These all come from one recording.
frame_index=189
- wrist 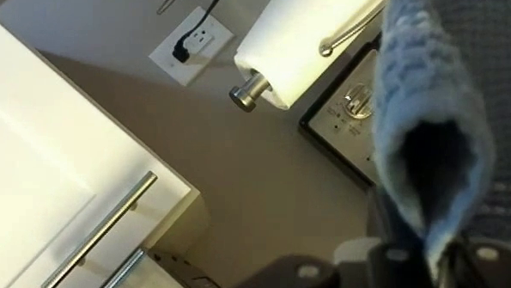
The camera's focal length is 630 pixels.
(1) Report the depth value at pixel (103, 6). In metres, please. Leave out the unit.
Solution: 1.055
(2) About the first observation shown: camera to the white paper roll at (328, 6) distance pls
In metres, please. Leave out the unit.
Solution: 0.812
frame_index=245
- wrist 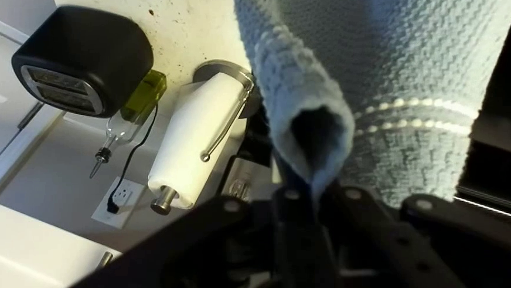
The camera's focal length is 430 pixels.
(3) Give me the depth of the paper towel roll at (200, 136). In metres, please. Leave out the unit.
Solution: 0.838
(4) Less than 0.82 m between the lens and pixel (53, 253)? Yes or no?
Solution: yes
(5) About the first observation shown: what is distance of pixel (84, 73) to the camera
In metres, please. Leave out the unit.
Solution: 1.031
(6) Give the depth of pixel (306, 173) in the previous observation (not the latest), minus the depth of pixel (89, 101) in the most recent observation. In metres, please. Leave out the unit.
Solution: 0.130
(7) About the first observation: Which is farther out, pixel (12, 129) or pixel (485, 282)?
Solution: pixel (12, 129)
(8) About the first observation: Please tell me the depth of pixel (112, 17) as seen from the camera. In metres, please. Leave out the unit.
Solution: 1.052
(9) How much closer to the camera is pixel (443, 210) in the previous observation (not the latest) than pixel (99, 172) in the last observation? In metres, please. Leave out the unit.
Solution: 0.898
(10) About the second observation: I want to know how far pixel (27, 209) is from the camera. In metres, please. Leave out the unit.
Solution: 0.964
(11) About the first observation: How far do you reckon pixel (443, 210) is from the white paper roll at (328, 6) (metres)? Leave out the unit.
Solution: 0.705
